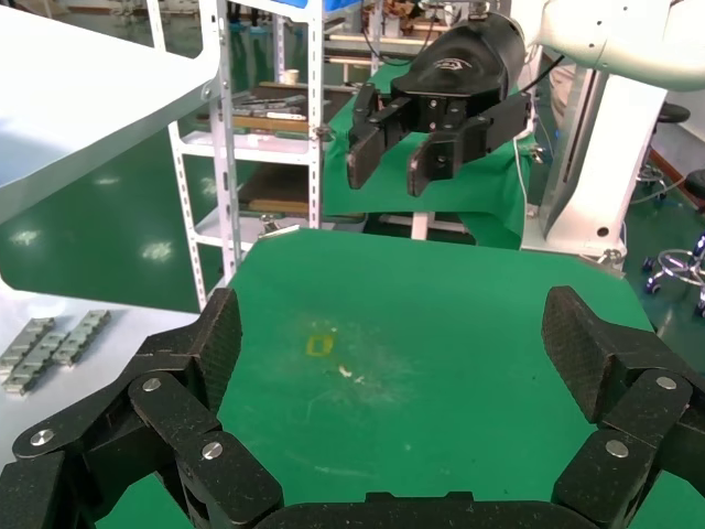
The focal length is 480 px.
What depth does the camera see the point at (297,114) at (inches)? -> 61.4
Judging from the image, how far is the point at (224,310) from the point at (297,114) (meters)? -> 1.512
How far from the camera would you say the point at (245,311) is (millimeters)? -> 623
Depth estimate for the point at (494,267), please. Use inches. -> 29.2
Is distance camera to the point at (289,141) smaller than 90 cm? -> nope
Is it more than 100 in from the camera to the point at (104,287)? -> nope
